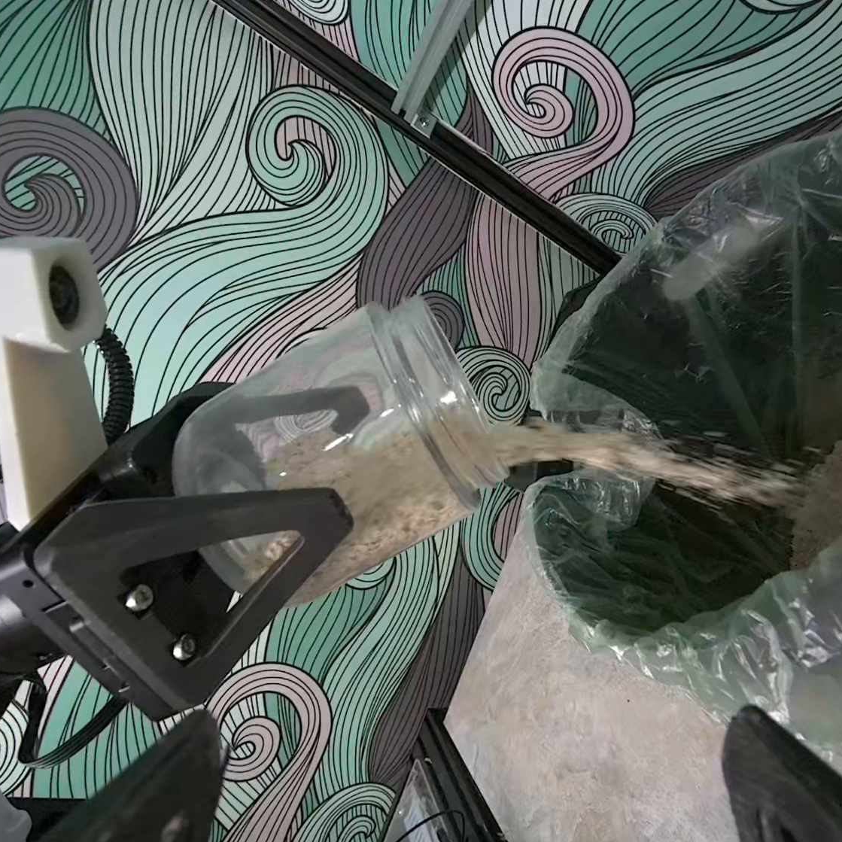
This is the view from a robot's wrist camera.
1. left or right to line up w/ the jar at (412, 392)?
Left
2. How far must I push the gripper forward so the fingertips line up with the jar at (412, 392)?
About 3.4 in
